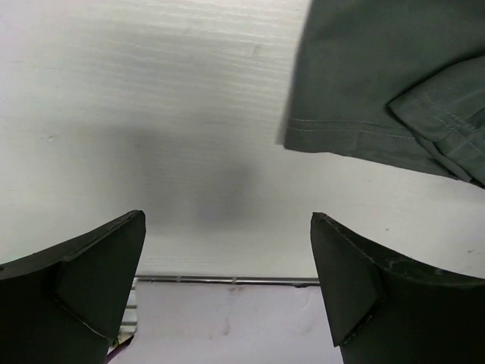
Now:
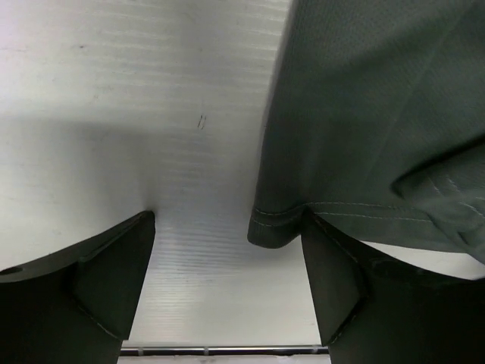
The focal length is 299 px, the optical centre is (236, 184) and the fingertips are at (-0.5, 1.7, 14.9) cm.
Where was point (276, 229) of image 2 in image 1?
[310, 134]
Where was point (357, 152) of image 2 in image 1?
[360, 77]
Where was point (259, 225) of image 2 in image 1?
[295, 131]
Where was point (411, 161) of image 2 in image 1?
[398, 86]
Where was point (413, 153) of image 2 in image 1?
[399, 79]
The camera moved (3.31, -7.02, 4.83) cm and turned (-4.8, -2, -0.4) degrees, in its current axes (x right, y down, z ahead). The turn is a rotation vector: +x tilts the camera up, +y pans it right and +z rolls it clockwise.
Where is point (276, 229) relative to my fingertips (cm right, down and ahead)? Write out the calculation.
Match in image 1: (310, 134)
Lens distortion: small
Without the rotation = (310, 134) rotated by (4.8, 2, 0.4) degrees = (323, 108)
Parallax in y = 108 - 229 = -121 px
Pixels from centre = 108 - 184 = -76 px
Depth = (focal length * move down - pixels from centre * move ahead) / parallax = (299 * (-7.02) - (-76) * 4.83) / (-121) = (-2098.98 - (-367.08)) / (-121) = -1731.9 / (-121) = 14.3 cm
Right of the camera = (x - centre x) * depth / focal length = (276 - 236) * 14.3 / 299 = 1.9 cm
Down from the camera = (y - centre y) * depth / focal length = (229 - 184) * 14.3 / 299 = 2.2 cm
Offset = (right, down, depth) - fingertips = (1.9, 2.2, 14.3) - (-0.5, 1.7, 14.9) = (2.4, 0.5, -0.6) cm
Between the fingers? maybe
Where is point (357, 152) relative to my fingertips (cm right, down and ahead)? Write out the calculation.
Match in image 1: (360, 77)
Lens distortion: small
Without the rotation = (360, 77) rotated by (4.8, 2, 0.4) degrees = (378, 47)
Parallax in y = 47 - 152 = -105 px
Pixels from centre = 47 - 184 = -137 px
Depth = (focal length * move down - pixels from centre * move ahead) / parallax = (299 * (-7.02) - (-137) * 4.83) / (-105) = (-2098.98 - (-661.71)) / (-105) = -1437.27 / (-105) = 13.7 cm
Right of the camera = (x - centre x) * depth / focal length = (357 - 236) * 13.7 / 299 = 5.5 cm
Down from the camera = (y - centre y) * depth / focal length = (152 - 184) * 13.7 / 299 = -1.5 cm
Offset = (right, down, depth) - fingertips = (5.5, -1.5, 13.7) - (-0.5, 1.7, 14.9) = (6.0, -3.2, -1.2) cm
Between the fingers? no
